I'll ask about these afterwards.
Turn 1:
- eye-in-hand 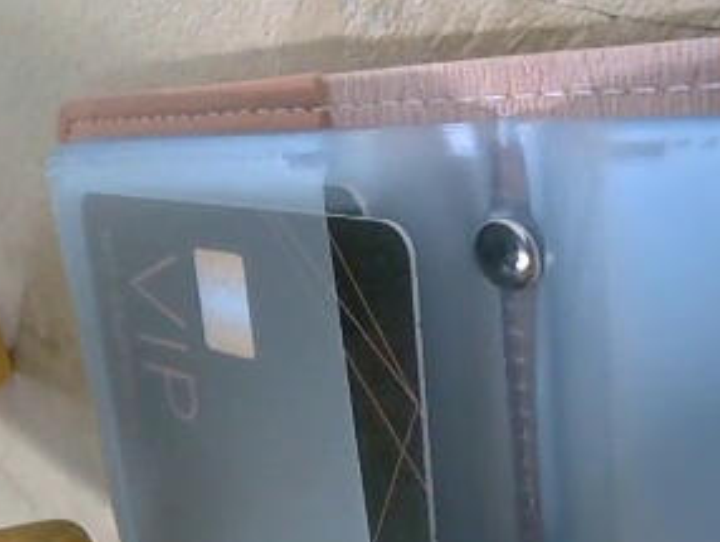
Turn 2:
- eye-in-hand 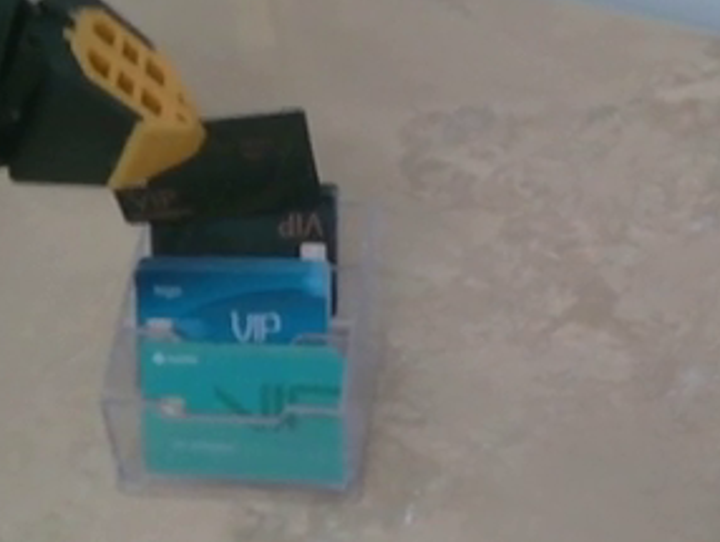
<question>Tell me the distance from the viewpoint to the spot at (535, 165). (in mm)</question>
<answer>Measured from the camera, the spot at (535, 165) is 541 millimeters away.</answer>
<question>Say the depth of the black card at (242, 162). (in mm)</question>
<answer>The range from the camera to the black card at (242, 162) is 414 millimeters.</answer>
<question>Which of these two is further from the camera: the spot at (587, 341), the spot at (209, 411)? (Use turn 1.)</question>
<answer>Measured from the camera, the farther of the spot at (587, 341) and the spot at (209, 411) is the spot at (209, 411).</answer>
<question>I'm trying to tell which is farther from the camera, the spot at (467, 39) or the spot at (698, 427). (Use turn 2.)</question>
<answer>In terms of distance to the camera, between the spot at (467, 39) and the spot at (698, 427) the larger belongs to the spot at (467, 39).</answer>
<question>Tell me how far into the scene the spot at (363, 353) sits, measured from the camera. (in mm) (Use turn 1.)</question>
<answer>The spot at (363, 353) sits 92 millimeters from the camera.</answer>
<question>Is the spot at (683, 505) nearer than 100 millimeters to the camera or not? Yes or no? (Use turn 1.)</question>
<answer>Yes</answer>
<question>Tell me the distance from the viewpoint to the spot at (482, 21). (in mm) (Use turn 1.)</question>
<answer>Along the camera's viewing axis, the spot at (482, 21) is 89 millimeters out.</answer>
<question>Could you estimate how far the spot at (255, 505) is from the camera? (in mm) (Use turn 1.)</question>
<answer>The z-distance from the camera to the spot at (255, 505) is 110 millimeters.</answer>
